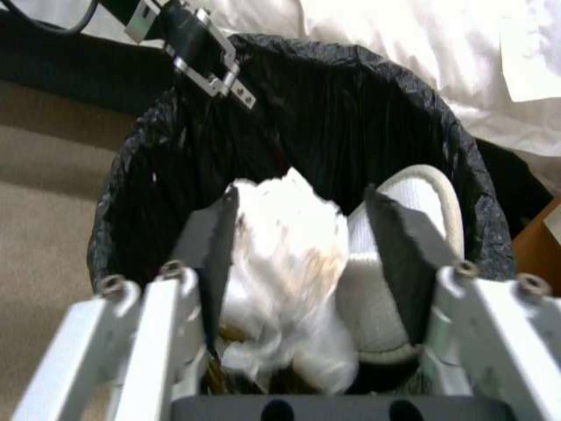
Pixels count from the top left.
Q: Of pixel (249, 19) and pixel (80, 132), which is a longer way from the camera? Answer in a sentence.
A: Of pixel (249, 19) and pixel (80, 132), the more distant from the viewpoint is pixel (80, 132).
Q: Of pixel (75, 262) and pixel (350, 38), which is a longer way from the camera? Answer in a sentence.
A: Of pixel (75, 262) and pixel (350, 38), the more distant from the viewpoint is pixel (75, 262).
Q: Of pixel (15, 347) and pixel (30, 169), which is a longer way from the camera? Answer in a sentence.
A: Of pixel (15, 347) and pixel (30, 169), the more distant from the viewpoint is pixel (30, 169).
